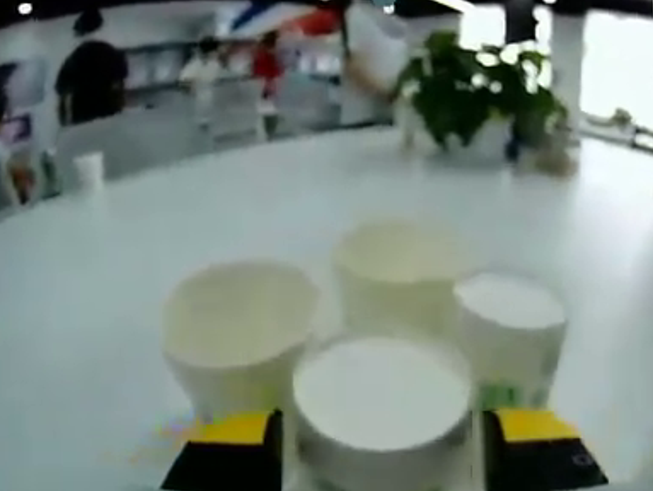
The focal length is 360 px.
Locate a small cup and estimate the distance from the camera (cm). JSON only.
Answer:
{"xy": [87, 171], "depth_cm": 63.8}

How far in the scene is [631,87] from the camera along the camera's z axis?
3105 millimetres

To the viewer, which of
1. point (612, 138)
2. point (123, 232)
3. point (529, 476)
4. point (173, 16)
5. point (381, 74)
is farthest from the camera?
point (173, 16)

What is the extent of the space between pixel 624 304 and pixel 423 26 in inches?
241.24

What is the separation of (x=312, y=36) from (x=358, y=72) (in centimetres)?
427.3

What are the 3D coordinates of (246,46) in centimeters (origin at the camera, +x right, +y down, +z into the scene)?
(-121.5, -281.7, 456.3)

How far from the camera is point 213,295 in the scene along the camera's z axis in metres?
0.15

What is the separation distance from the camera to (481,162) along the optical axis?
28.58 inches

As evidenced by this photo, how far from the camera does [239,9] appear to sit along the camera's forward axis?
4287 mm

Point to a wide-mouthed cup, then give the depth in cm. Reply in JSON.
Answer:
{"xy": [239, 336], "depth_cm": 12.4}

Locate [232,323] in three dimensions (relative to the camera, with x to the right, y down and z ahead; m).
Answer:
(-0.036, 0.029, 0.132)

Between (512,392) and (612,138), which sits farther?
(612,138)

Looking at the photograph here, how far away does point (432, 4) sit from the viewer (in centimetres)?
475.4

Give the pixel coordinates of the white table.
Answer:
(48, 333)

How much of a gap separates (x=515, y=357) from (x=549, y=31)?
570.9 centimetres

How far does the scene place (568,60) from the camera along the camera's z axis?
3.73m

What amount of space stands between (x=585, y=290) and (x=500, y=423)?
262mm

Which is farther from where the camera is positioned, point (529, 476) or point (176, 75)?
point (176, 75)

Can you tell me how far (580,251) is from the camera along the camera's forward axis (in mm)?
341

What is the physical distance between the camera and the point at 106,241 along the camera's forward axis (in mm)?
435
